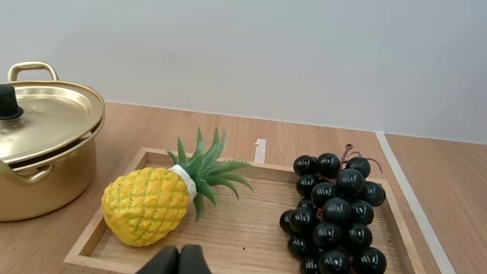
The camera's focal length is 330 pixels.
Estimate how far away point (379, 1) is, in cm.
37.1
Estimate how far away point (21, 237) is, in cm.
28.2
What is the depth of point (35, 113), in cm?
30.4
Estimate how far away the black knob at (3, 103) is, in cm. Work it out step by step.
Physical size ≈ 3.1 cm
Edge pixels: (0, 84), (7, 119)
Apparent size = √((7 − 0)² + (119 − 84)²) = 36 px
Depth = focal length × physical size / apparent size = 330 × 3.1 / 36 = 28.4 cm
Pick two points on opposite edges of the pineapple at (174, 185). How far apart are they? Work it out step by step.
Physical size ≈ 10.8 cm
Edge pixels: (107, 222), (220, 161)
Apparent size = √((220 − 107)² + (222 − 161)²) = 128 px
